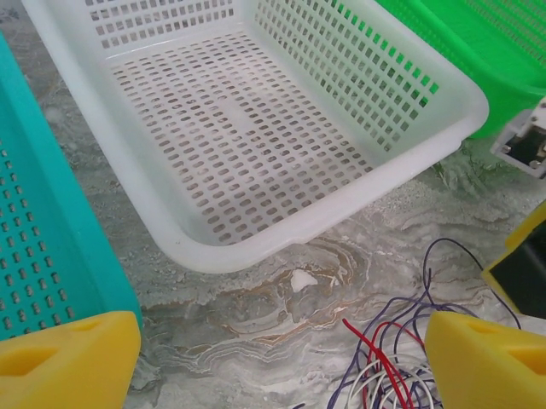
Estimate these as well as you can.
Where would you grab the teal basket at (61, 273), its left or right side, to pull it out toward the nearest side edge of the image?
Left.
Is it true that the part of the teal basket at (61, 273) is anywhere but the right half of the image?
Yes.
